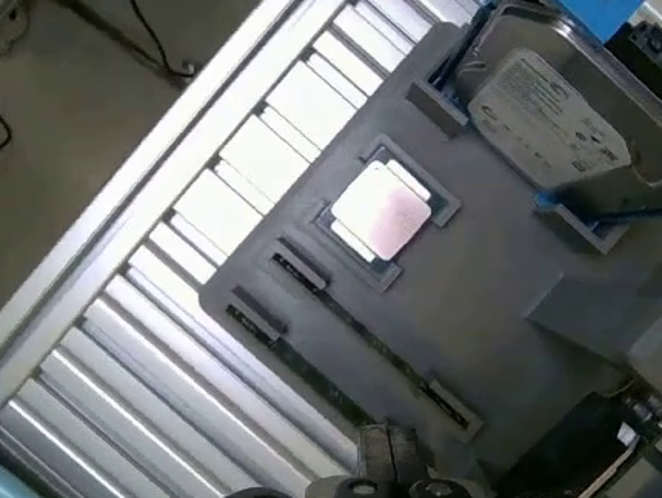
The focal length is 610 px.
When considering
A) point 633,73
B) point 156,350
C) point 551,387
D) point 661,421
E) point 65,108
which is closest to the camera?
point 633,73

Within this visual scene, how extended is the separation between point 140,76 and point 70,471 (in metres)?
1.013

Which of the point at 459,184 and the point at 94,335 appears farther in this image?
the point at 94,335

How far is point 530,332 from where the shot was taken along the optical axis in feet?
1.081

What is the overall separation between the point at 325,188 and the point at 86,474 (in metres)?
0.217

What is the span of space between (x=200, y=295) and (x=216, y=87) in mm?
117

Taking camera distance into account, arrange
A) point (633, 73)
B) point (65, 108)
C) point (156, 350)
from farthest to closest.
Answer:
point (65, 108), point (156, 350), point (633, 73)

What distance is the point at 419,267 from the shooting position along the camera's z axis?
331 millimetres

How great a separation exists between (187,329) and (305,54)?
170 millimetres

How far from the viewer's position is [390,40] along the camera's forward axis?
0.338 metres

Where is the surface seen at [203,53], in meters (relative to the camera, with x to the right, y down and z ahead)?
(-0.243, -0.374, 1.171)

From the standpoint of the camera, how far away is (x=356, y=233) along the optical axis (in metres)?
0.318

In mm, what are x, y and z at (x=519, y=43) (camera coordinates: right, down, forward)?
(65, -71, 209)

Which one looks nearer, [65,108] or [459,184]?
[459,184]

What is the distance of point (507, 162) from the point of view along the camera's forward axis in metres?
0.328

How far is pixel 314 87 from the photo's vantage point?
0.340 m

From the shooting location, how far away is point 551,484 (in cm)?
26.7

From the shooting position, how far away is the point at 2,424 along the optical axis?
0.358 metres

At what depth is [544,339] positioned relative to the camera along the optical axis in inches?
12.96

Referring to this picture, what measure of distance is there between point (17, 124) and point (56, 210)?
0.192 m

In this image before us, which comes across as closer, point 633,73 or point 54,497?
point 633,73

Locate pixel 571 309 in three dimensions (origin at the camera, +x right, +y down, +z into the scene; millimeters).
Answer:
(114, 28, 284)

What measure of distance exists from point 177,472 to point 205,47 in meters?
0.981
